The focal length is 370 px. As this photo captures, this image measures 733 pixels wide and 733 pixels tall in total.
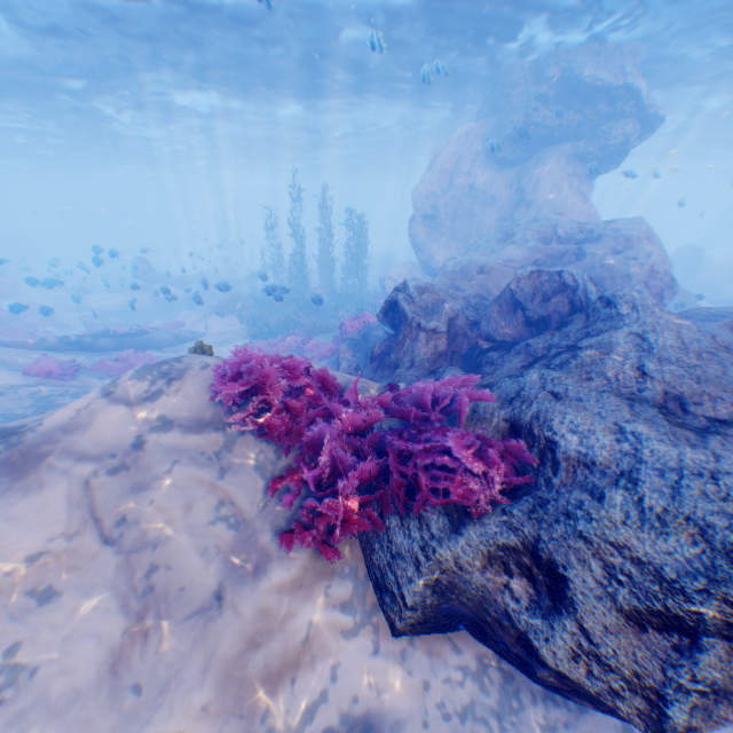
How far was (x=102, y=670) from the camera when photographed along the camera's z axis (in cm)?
286

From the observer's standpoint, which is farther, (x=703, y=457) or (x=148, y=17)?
(x=148, y=17)

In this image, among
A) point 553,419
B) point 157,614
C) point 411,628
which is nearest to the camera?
point 157,614

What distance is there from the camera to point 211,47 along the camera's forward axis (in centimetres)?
1602

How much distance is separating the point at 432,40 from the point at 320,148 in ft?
69.9

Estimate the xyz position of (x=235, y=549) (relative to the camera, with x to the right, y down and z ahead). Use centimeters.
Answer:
(-133, 186, 373)

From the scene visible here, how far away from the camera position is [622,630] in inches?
110

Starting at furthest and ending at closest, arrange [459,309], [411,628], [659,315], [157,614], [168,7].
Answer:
[168,7], [459,309], [659,315], [411,628], [157,614]

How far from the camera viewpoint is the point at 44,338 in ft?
46.0

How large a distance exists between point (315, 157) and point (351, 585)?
42718mm

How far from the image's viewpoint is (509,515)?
3527 millimetres

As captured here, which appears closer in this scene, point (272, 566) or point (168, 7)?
point (272, 566)

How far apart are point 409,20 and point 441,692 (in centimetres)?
1959

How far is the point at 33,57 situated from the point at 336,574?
2559 centimetres

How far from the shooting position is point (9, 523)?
3.25 m

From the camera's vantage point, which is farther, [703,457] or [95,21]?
[95,21]

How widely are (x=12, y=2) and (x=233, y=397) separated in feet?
62.7

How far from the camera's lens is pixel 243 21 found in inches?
555

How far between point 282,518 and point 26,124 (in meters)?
37.7

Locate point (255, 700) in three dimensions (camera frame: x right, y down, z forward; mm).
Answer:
(-904, 2729, 2996)

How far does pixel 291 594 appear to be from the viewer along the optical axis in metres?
3.60

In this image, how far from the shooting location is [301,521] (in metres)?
3.87

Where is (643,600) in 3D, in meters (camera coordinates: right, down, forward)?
(2.11, 1.78, 2.79)
